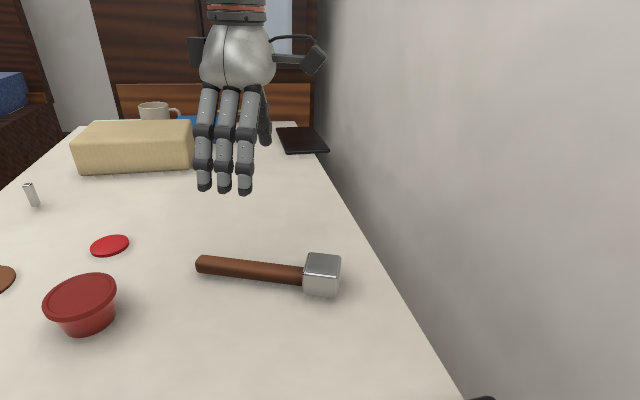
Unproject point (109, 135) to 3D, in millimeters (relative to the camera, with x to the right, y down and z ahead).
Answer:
(-520, -159, 835)

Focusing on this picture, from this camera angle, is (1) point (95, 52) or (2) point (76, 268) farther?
(1) point (95, 52)

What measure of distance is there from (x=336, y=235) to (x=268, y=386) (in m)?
0.318

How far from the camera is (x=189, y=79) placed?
3.863 ft

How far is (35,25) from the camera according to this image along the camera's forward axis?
7.879ft

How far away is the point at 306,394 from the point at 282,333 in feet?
0.292

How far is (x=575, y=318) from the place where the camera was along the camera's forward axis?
0.407 meters

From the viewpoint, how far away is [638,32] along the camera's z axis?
1.052 ft

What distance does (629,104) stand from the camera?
33.3 cm

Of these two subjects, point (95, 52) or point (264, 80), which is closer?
point (264, 80)

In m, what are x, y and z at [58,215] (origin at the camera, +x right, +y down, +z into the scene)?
(-0.525, 0.031, 0.679)

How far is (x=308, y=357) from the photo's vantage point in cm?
42.4

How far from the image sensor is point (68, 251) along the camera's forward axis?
58.3 cm

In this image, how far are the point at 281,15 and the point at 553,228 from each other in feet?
3.463

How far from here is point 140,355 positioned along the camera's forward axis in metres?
0.417

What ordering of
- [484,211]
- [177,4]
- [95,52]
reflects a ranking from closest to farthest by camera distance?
[484,211] → [177,4] → [95,52]

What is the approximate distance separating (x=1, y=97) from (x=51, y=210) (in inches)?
80.56

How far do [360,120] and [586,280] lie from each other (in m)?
0.760

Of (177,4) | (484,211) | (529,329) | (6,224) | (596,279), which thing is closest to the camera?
(596,279)

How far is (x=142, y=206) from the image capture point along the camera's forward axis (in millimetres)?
722

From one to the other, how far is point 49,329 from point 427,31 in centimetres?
78.2

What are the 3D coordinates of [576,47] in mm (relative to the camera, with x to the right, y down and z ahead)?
(287, -171, 379)

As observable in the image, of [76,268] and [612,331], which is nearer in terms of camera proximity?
[612,331]
